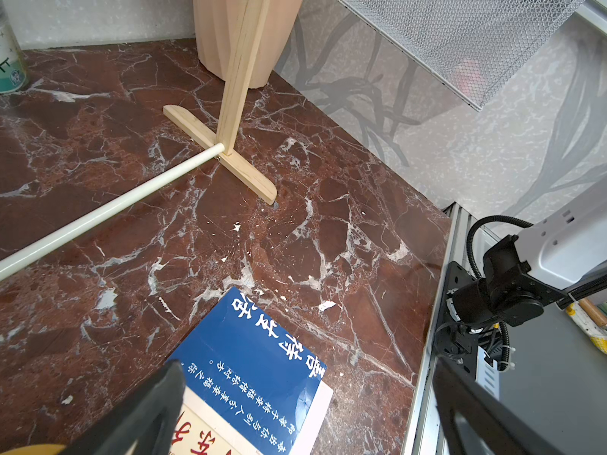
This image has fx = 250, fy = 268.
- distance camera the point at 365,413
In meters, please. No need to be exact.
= 0.29
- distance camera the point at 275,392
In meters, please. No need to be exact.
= 0.26
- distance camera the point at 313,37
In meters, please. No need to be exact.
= 0.63
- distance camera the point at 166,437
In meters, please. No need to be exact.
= 0.08
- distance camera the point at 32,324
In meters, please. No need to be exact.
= 0.22
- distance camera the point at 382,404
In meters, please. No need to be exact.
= 0.30
